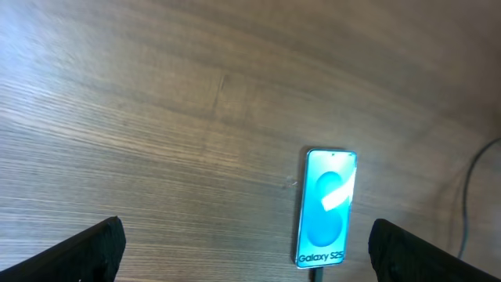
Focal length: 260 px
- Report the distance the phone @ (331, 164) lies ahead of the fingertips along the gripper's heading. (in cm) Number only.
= 19.1
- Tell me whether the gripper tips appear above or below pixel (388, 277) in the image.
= above
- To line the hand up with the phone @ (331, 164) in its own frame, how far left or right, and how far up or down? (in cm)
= right 9.7 / down 8.6
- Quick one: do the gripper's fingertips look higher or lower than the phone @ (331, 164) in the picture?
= lower
